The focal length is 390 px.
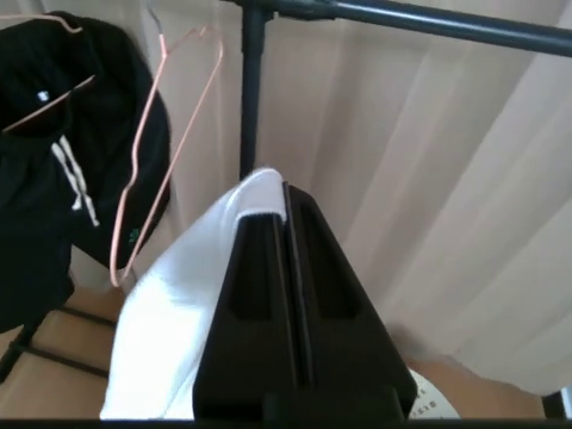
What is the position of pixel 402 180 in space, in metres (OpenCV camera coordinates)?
(0.230, -0.069, 0.803)

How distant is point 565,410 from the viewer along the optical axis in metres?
1.292

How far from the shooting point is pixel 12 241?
60.9 cm

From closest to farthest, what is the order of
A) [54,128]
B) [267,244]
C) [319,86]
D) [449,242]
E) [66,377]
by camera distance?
[267,244] < [54,128] < [319,86] < [449,242] < [66,377]

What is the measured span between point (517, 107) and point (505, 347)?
33.81 inches

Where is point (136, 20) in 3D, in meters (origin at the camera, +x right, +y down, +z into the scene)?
(-0.254, -0.330, 0.638)

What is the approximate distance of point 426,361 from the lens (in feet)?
4.683

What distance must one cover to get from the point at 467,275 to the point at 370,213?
309 millimetres

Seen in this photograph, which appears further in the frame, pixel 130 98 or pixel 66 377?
pixel 66 377

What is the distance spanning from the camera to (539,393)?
139.7 centimetres

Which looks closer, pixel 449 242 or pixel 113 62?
pixel 113 62

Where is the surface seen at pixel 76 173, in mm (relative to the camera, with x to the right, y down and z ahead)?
(-336, -67, 597)

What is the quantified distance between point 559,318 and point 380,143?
0.703 meters

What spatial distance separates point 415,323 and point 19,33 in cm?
121.5

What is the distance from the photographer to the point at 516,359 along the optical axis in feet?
4.108

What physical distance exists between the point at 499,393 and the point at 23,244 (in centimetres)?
150.4

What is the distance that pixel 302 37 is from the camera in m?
0.618

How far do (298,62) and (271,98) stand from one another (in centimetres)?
8.4

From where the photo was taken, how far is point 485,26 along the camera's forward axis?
1.040ft

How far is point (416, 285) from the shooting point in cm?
105.6

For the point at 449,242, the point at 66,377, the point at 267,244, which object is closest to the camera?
the point at 267,244

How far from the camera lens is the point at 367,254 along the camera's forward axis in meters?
1.026

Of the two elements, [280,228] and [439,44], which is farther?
[439,44]
